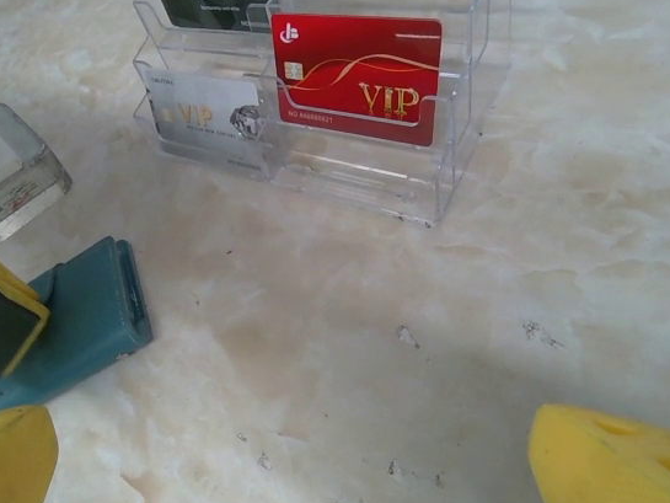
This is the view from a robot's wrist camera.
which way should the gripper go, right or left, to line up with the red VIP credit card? right
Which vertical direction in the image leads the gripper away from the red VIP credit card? down
